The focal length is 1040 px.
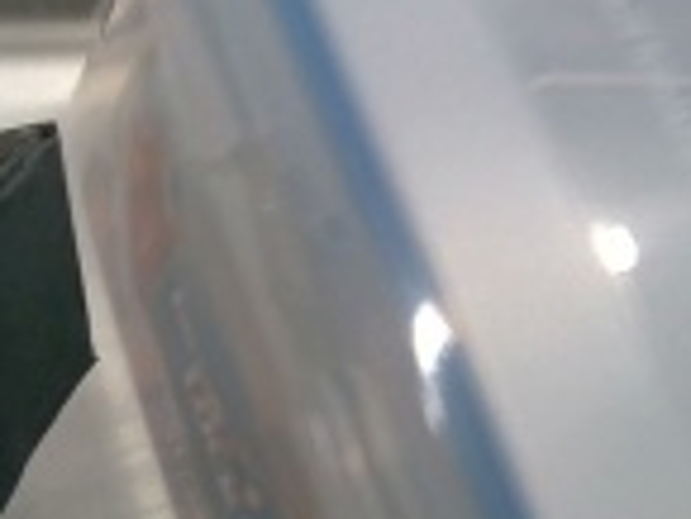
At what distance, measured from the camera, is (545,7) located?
11.7 cm

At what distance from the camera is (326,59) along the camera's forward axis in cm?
9.6

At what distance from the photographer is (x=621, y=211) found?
0.109 m

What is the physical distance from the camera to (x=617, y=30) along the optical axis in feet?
0.403

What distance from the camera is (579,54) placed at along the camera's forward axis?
0.117m

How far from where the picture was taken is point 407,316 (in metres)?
0.090
